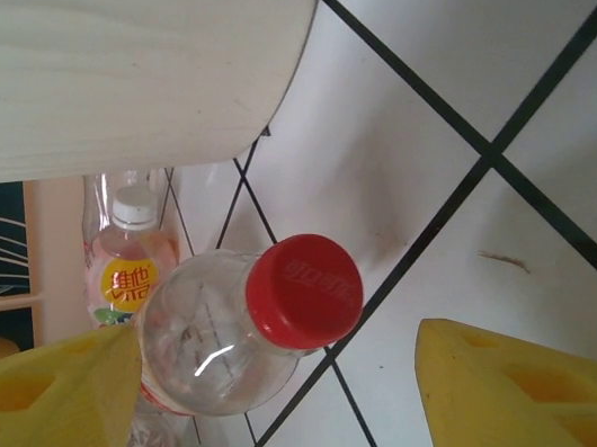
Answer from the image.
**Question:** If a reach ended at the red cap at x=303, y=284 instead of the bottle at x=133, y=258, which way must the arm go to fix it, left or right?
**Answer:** left

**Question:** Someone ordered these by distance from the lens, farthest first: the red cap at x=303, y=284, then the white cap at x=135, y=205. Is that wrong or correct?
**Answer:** wrong

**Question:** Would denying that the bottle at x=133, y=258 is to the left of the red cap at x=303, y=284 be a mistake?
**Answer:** yes

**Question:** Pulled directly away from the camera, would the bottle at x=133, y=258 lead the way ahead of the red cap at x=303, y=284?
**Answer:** yes

